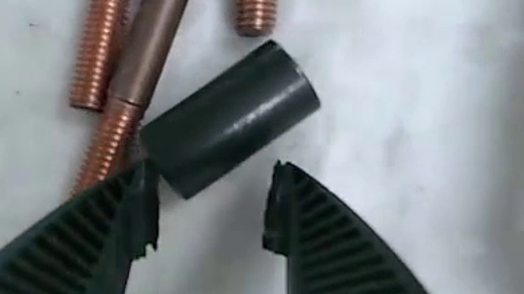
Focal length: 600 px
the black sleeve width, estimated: 2 cm
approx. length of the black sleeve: 4 cm
